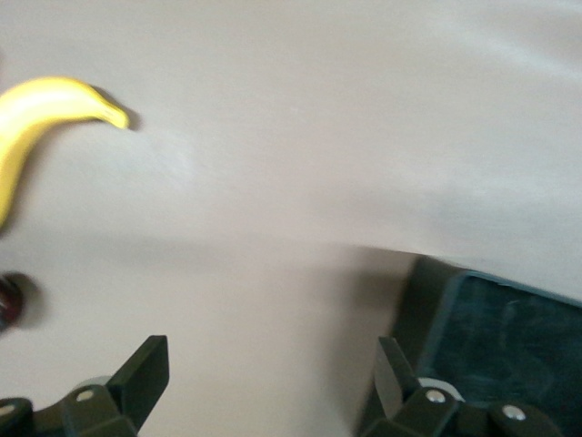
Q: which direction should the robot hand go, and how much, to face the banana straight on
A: 21.1 cm left / 15.2 cm up
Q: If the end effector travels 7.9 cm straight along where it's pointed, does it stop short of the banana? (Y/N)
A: Y
